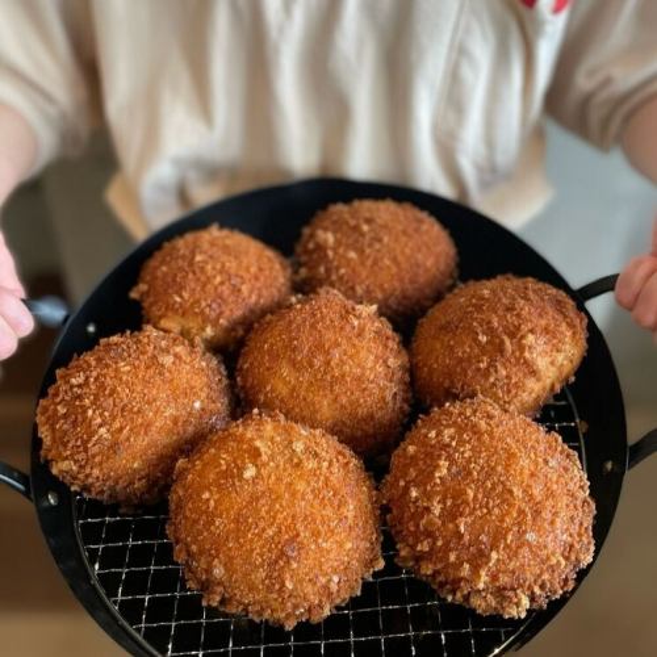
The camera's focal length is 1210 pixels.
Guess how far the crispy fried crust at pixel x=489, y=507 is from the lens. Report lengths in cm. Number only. 49.4
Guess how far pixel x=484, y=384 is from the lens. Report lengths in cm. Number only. 54.2
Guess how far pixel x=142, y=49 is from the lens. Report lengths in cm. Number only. 64.1
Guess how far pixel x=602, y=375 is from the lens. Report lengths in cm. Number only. 55.9
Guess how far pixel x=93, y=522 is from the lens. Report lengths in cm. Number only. 53.6
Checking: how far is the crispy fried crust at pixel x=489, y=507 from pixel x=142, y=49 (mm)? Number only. 313
